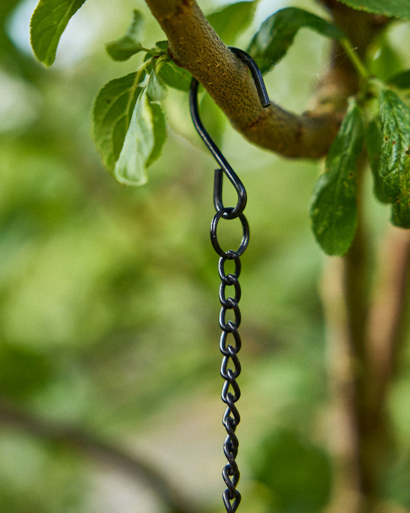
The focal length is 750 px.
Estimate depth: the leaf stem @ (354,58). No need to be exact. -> Approximately 314 millimeters.
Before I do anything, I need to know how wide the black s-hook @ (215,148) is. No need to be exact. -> Approximately 26 millimeters.
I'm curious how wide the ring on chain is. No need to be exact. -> Approximately 14 millimeters.
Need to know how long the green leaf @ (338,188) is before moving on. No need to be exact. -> Approximately 60 millimeters.
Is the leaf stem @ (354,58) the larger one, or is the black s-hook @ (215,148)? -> The black s-hook.
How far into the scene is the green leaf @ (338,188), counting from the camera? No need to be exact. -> Approximately 291 millimeters.
